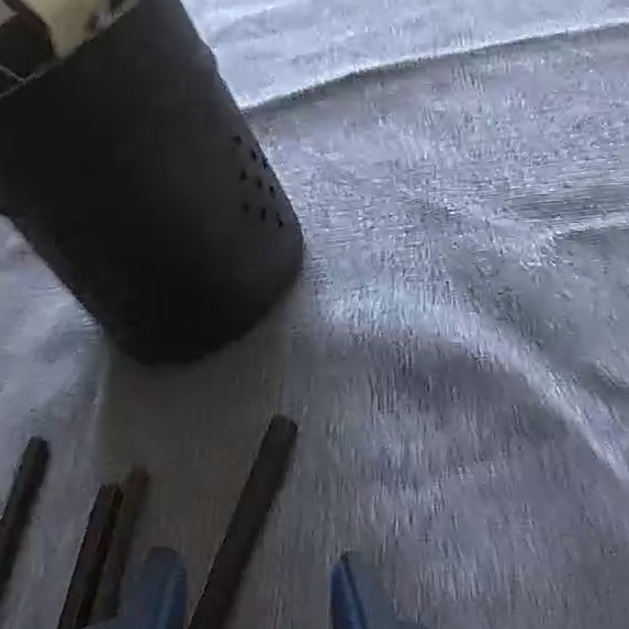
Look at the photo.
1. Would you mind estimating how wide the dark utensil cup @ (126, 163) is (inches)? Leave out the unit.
2.6
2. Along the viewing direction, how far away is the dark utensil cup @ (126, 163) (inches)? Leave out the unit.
6.0
